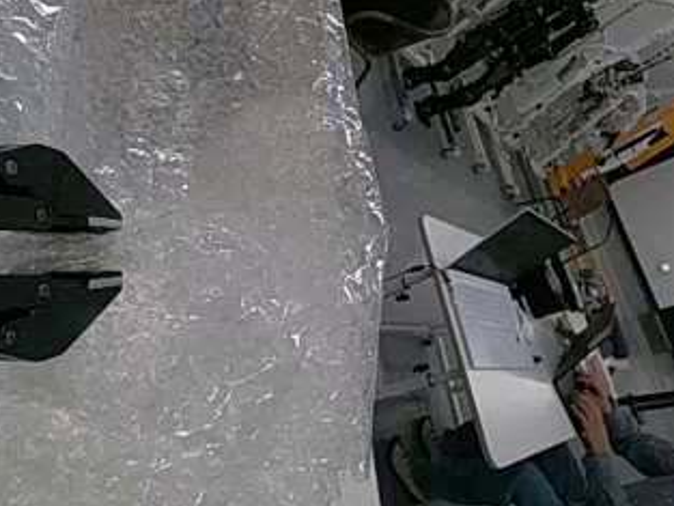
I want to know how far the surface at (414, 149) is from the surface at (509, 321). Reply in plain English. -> As the crow flies, the surface at (414, 149) to the surface at (509, 321) is 6.7 feet.
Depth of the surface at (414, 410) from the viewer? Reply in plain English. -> From the look of it, the surface at (414, 410) is 6.6 feet from the camera.
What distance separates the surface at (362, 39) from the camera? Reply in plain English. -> In this image, the depth of the surface at (362, 39) is roughly 6.5 feet.
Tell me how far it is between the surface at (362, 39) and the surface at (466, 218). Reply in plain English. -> The surface at (362, 39) and the surface at (466, 218) are 5.7 feet apart.
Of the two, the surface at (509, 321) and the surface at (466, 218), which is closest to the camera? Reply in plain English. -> Depth-wise, of the surface at (509, 321) and the surface at (466, 218), the nearer is the surface at (509, 321).
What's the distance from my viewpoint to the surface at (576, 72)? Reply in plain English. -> The distance from the camera to the surface at (576, 72) is 15.1 feet.
